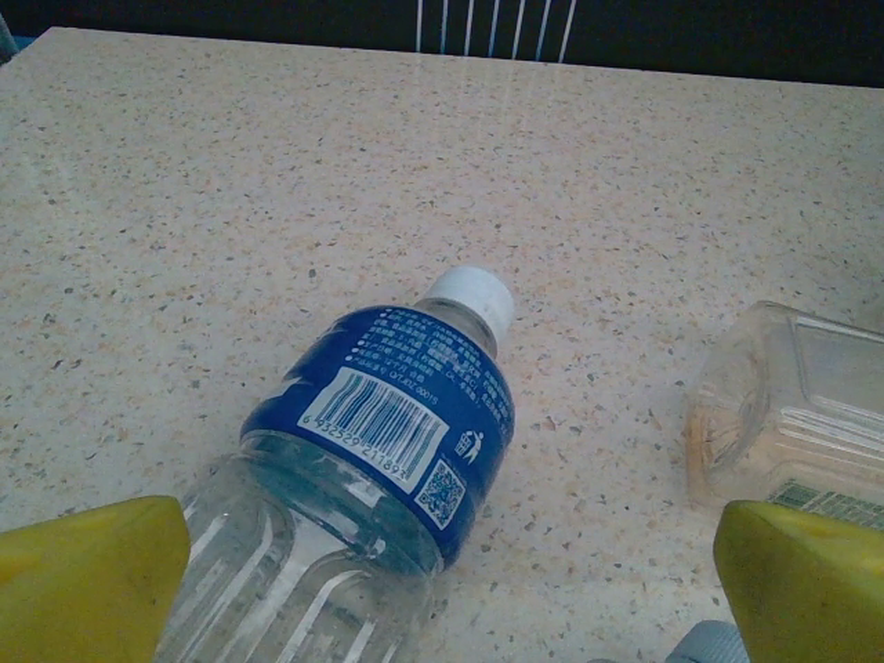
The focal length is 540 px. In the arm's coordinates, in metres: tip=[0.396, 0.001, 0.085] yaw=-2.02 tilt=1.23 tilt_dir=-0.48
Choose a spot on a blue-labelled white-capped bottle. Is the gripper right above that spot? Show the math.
Blue-labelled white-capped bottle: pixel (326, 528)
Spot straight below the gripper: (424, 634)
Error right in the image ≈ -0.024 m
Error up in the image ≈ 0.009 m
Image right, in the arm's axes = (cos(yaw), sin(yaw)) = (cos(-2.02), sin(-2.02)) = (-0.434, -0.901)
Image up, in the arm's axes = (-sin(yaw), cos(yaw)) = (0.901, -0.434)
Move = error right × image right + error up × image up = -0.024 × (-0.434, -0.901) + 0.009 × (0.901, -0.434) = (0.019, 0.018) m
Target = tip + move = (0.396, 0.001) + (0.019, 0.018) = (0.415, 0.019) m
Length of the move = √(0.019² + 0.018²) = 0.026 m
Lined up (within 0.02 m)? 0.026 ≥ 0.02, so no
